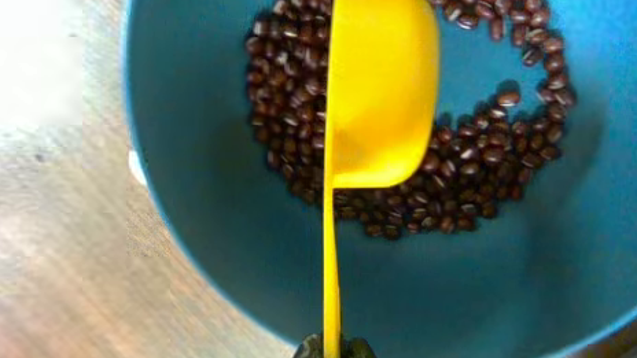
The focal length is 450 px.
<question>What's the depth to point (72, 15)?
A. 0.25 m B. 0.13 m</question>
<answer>A</answer>
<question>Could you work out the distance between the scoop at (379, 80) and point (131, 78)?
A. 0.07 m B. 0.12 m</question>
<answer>A</answer>
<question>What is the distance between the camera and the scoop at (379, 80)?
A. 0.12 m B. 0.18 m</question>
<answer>A</answer>
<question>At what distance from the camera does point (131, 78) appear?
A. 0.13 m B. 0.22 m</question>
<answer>A</answer>
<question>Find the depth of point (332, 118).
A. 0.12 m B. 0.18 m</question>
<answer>A</answer>
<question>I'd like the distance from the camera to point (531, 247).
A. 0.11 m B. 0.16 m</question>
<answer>B</answer>
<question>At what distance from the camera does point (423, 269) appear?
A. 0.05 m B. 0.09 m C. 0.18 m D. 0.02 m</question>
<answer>C</answer>
